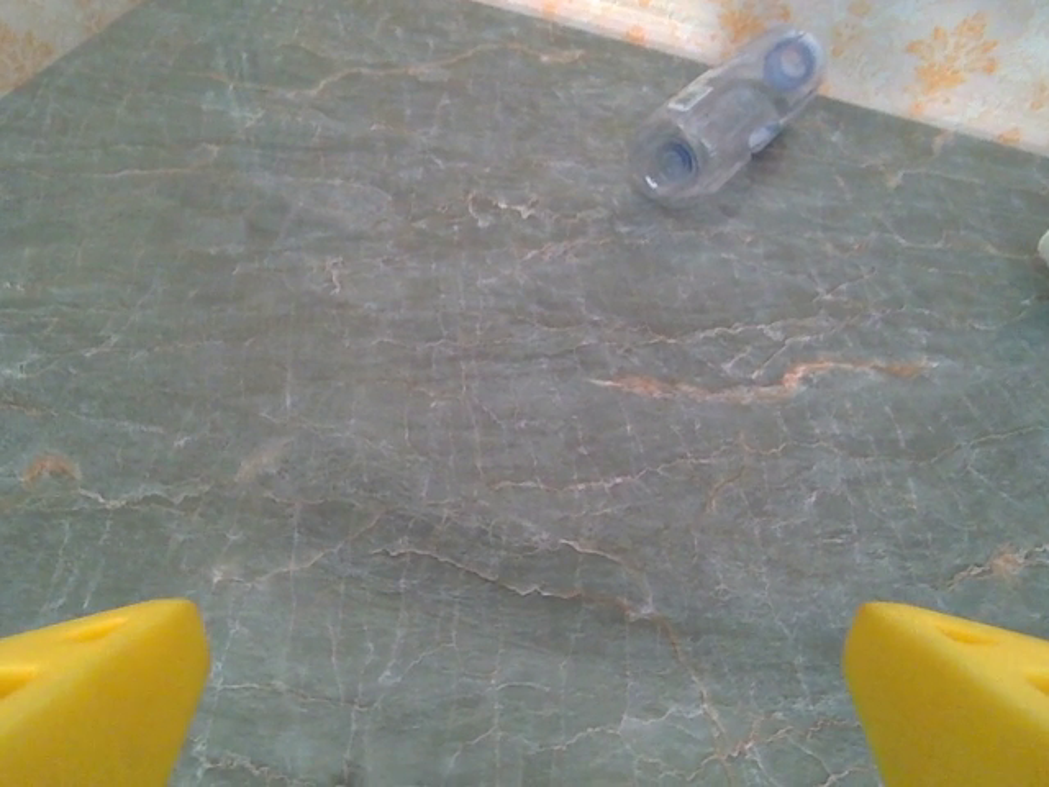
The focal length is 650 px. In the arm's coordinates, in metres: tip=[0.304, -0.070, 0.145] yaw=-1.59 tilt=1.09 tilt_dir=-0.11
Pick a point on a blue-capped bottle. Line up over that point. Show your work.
Blue-capped bottle: pixel (728, 113)
Where the gripper would land: (459, 753)
Offset right in the picture ~ 0.123 m
Offset up in the picture ~ 0.296 m
Picture right, in the arm's axes = (cos(yaw), sin(yaw)) = (cos(-1.59), sin(-1.59)) = (-0.019, -1.000)
Picture up, in the arm's axes = (-sin(yaw), cos(yaw)) = (1.000, -0.019)
Move = offset right * picture right + offset up * picture up = 0.123 * (-0.019, -1.000) + 0.296 * (1.000, -0.019) = (0.294, -0.129) m
Goal = tip + move = (0.304, -0.070) + (0.294, -0.129) = (0.598, -0.199) m
Distance to move = sqrt(0.294**2 + (-0.129)**2) = 0.321 m
Lined up already (within 0.02 m)? 0.321 >= 0.02, so no
